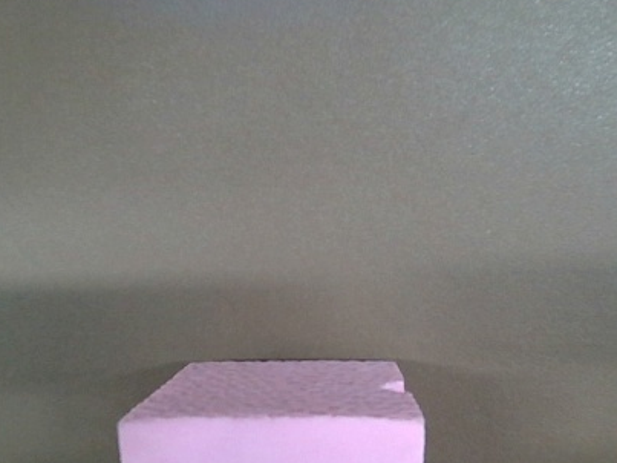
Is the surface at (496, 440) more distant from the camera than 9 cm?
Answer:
Yes.
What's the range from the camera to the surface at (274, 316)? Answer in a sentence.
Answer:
The camera sees the surface at (274, 316) at a depth of 17.7 cm.
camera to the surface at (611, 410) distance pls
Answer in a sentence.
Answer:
The surface at (611, 410) is at a depth of 17.1 cm.
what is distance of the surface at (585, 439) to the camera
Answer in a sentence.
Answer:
Measured from the camera, the surface at (585, 439) is 17.3 cm away.
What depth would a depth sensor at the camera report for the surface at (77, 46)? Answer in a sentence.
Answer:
In this image, the depth of the surface at (77, 46) is roughly 17.7 cm.
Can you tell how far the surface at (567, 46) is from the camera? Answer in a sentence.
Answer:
The distance from the camera to the surface at (567, 46) is 16.5 cm.
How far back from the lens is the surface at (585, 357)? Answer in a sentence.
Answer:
The surface at (585, 357) is at a depth of 17.1 cm.
